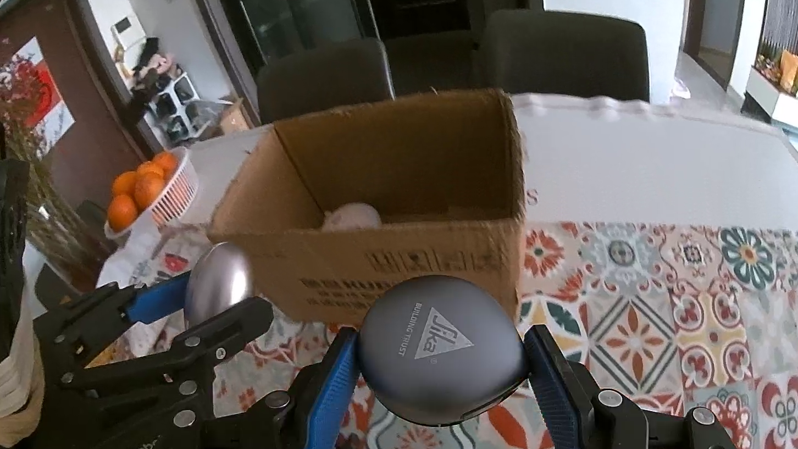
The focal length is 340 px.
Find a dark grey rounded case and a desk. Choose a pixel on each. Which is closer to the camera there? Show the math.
Dark grey rounded case: pixel (439, 356), depth ≈ 9.7 cm
Desk: pixel (657, 175), depth ≈ 37.8 cm
Depths: 9.7 < 37.8
Closer to the camera: dark grey rounded case
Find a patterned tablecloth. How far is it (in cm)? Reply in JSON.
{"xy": [711, 307], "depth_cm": 25.8}
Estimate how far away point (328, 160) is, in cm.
33.3
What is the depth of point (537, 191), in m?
0.393
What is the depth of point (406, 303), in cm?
10.9
